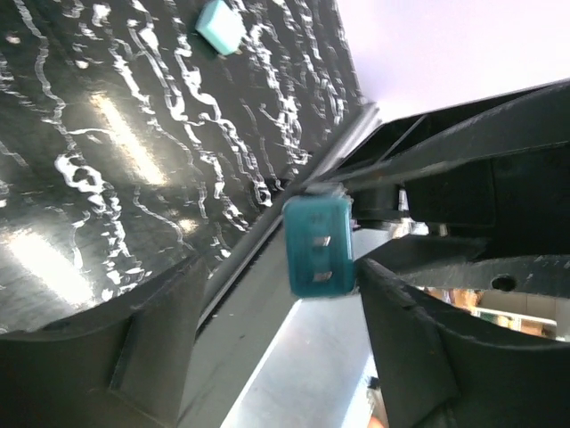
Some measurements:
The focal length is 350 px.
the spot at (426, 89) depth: 0.73 meters
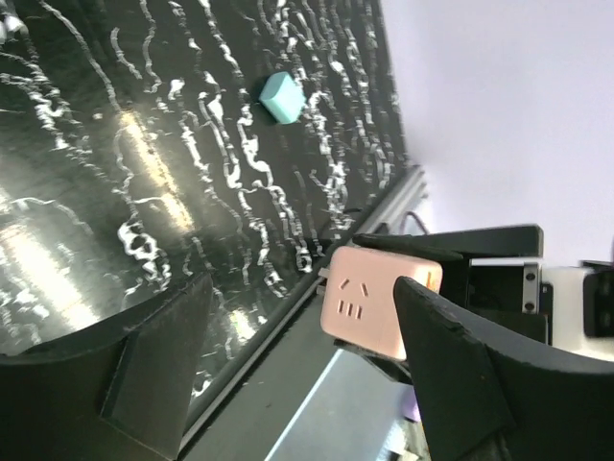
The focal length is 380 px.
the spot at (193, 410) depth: 0.40 meters
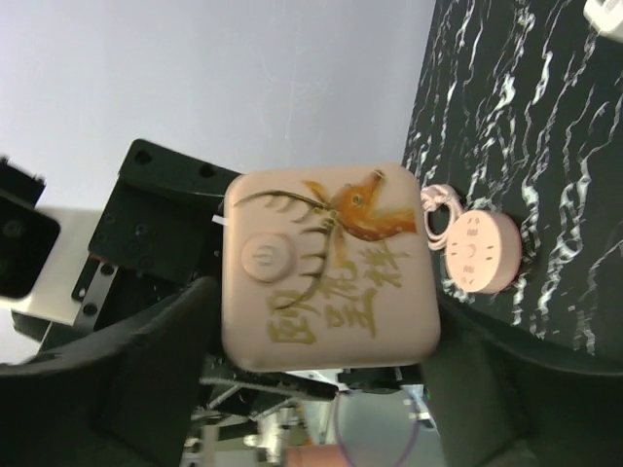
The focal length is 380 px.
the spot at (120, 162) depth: 0.66 meters
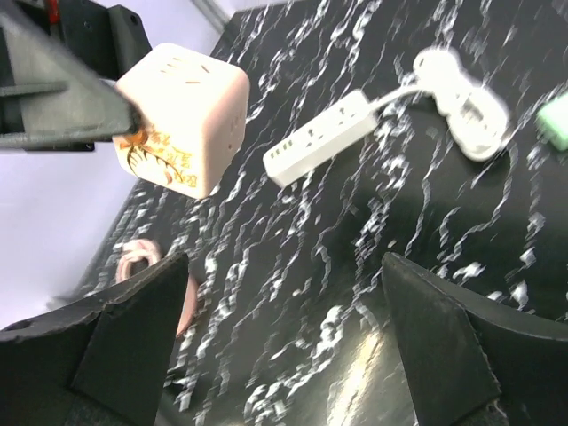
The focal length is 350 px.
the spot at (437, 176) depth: 0.38 meters
